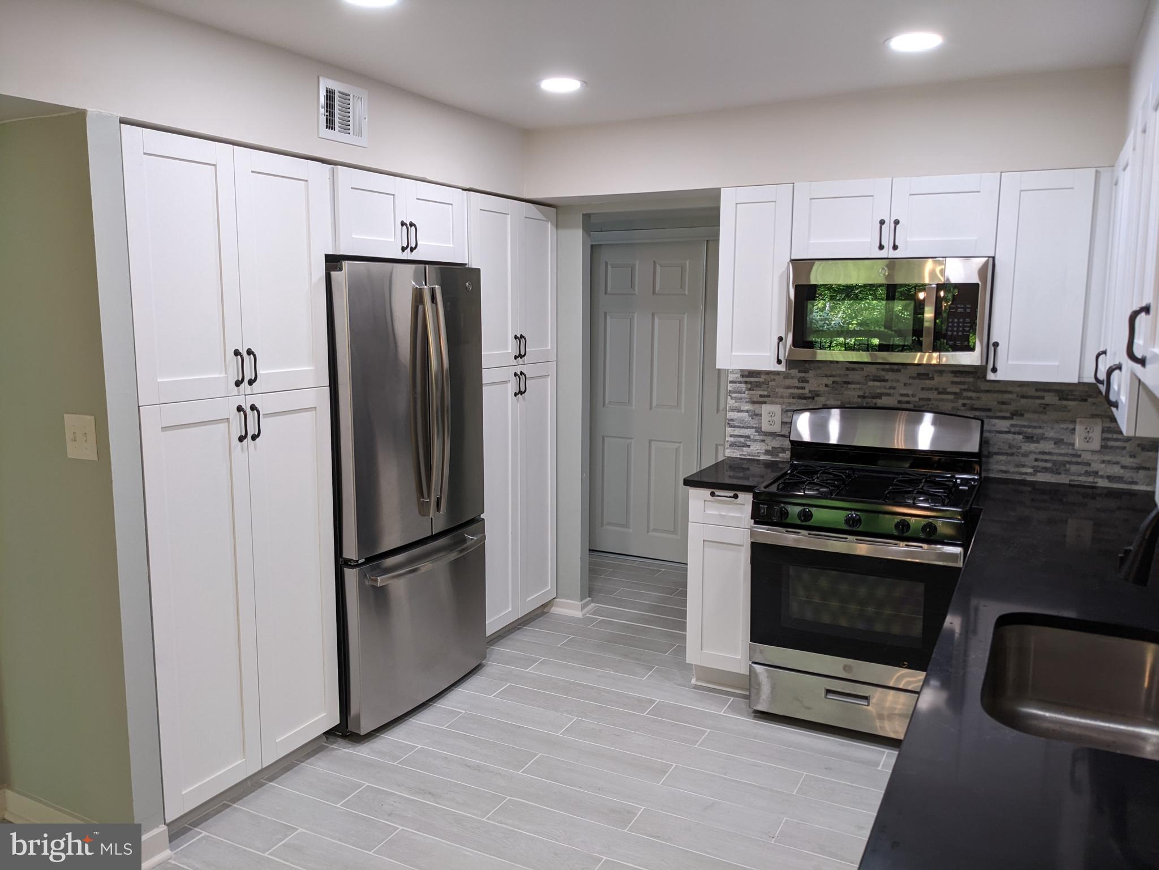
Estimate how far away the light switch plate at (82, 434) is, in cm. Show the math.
Edge pixels: (79, 414), (82, 460)
Actual size ≈ 12.7 cm
Size in pixels = √((82 - 79)² + (460 - 414)²) = 46 px
Focal length ≈ 900 px
Distance from the camera = focal length × actual size / size in pixels = 900 × 12.7 / 46 = 248.5 cm
